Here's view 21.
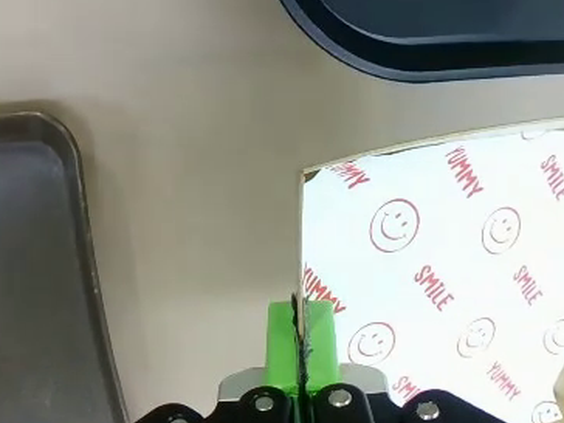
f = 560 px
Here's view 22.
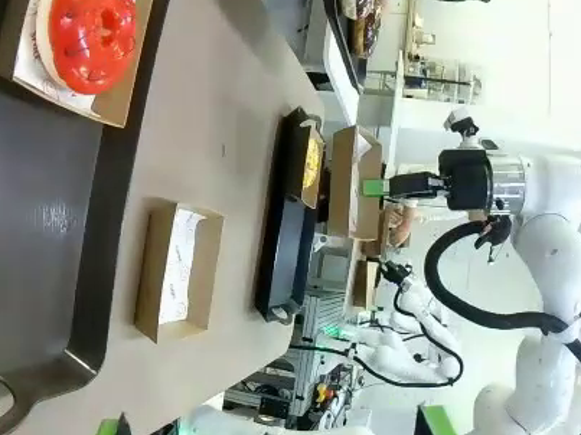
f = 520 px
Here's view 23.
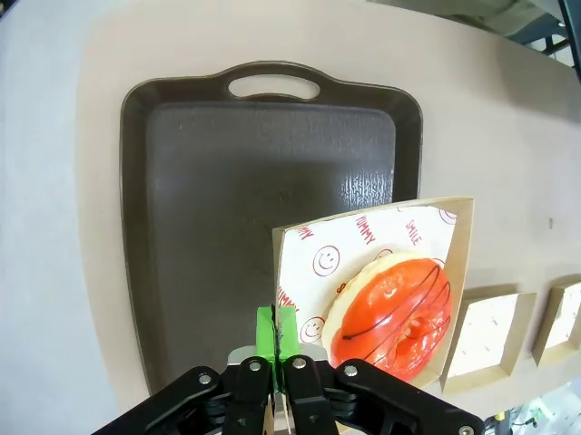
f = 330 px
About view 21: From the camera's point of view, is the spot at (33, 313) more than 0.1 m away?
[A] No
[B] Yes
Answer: [B] Yes
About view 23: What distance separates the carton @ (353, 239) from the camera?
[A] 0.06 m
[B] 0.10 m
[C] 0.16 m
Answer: [C] 0.16 m
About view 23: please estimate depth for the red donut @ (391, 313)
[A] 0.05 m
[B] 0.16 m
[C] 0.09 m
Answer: [B] 0.16 m
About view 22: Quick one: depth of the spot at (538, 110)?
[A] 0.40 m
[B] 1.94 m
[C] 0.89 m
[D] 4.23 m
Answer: [D] 4.23 m
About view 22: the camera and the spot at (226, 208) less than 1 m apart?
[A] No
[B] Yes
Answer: [B] Yes
